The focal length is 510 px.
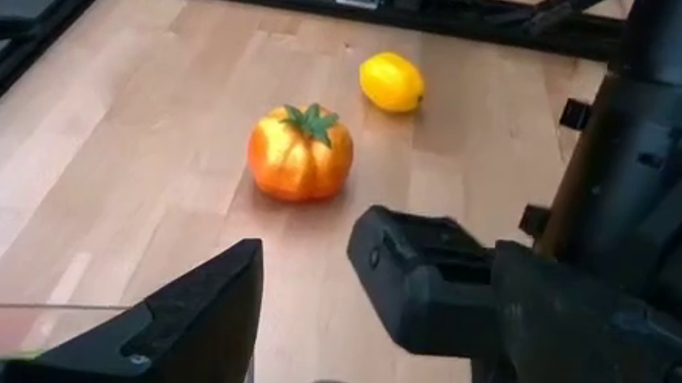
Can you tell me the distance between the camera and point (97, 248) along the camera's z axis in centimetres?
35.9

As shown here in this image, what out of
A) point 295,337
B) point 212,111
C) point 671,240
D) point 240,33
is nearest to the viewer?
point 671,240

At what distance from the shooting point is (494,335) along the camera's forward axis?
4.96 inches

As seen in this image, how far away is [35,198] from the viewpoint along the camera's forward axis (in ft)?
1.25

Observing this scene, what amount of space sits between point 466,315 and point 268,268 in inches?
9.95

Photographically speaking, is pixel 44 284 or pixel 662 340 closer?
pixel 662 340

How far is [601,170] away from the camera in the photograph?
0.15 m

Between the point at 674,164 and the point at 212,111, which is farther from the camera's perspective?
the point at 212,111

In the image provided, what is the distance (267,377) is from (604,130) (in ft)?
0.79

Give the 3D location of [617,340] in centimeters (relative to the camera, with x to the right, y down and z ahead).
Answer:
(3.7, 2.0, 6.7)

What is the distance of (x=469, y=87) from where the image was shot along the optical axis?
517 millimetres

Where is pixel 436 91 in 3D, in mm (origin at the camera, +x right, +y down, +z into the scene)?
(97, -102, 509)

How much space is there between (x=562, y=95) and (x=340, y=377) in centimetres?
37.7

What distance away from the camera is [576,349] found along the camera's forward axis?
0.08 meters

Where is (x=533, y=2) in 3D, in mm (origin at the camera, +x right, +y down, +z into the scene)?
(250, -246, 646)

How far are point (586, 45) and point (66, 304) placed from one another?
56.7 cm

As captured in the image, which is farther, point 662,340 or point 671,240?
point 671,240

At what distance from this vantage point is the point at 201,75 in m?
0.49

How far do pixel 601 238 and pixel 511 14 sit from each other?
1.593 feet

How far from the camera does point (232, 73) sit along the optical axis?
0.50m

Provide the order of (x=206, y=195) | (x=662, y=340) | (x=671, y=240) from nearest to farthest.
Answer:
(x=662, y=340), (x=671, y=240), (x=206, y=195)

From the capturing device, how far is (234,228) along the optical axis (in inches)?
14.99

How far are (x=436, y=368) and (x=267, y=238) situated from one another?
0.488 ft
